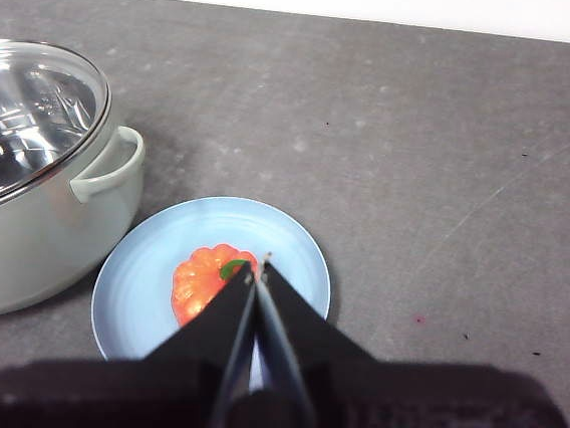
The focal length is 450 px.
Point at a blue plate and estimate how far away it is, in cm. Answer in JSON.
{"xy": [144, 276], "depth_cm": 41.5}
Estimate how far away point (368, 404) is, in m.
0.052
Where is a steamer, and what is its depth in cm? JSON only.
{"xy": [17, 238], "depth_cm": 32.7}
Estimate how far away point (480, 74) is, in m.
0.626
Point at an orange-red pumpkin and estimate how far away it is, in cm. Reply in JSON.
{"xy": [200, 280], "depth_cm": 34.6}
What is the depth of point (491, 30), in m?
0.707
